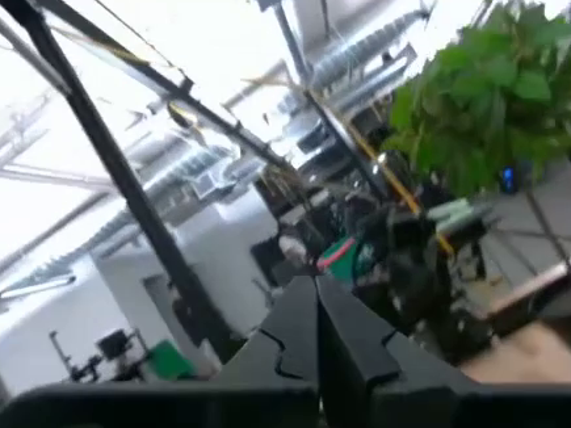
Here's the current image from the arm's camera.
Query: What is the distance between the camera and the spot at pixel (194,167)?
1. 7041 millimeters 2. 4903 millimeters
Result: 2.
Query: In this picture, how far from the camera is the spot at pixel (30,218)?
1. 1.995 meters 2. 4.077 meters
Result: 2.
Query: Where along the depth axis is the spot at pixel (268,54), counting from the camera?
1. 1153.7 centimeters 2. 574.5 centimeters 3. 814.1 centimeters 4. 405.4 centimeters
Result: 4.
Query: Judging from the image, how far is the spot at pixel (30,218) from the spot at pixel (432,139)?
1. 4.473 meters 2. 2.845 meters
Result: 1.
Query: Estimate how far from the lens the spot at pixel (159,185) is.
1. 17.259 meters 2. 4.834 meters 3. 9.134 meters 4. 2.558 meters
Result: 2.
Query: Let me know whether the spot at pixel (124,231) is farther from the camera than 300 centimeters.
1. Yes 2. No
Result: 1.
